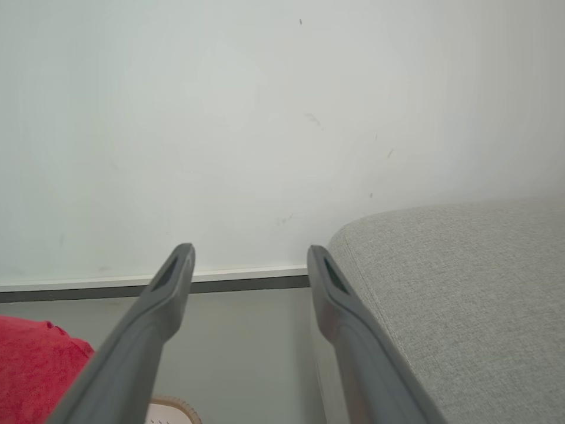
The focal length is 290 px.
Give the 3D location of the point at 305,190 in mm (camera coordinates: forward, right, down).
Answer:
(658, 49, -48)

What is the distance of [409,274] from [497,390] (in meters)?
0.123

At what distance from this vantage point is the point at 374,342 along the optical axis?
6.8 centimetres

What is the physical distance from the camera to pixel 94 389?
2.05 inches

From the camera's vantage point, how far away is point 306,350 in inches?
23.87

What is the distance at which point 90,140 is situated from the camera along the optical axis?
1.890ft

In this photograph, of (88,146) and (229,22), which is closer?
(229,22)

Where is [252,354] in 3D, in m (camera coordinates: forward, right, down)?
(0.601, -0.066, 0.311)

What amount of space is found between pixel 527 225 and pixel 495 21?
0.412 m

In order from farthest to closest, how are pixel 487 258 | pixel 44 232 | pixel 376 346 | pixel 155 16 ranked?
pixel 44 232
pixel 155 16
pixel 487 258
pixel 376 346

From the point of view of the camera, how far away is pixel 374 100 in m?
0.583

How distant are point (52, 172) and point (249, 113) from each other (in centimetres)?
46.1

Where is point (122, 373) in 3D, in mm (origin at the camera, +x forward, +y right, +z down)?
(57, -35, 36)

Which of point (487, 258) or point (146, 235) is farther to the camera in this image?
point (146, 235)

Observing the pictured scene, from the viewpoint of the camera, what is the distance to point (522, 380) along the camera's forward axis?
18.8 cm

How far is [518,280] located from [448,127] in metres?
0.442

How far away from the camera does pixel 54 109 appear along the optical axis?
1.785 feet

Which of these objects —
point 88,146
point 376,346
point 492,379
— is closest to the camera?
point 376,346

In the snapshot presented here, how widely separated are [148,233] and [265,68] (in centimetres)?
45.7

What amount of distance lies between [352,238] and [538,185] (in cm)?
57.0

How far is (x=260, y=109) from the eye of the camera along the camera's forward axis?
22.64 inches

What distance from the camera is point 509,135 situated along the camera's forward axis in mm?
627
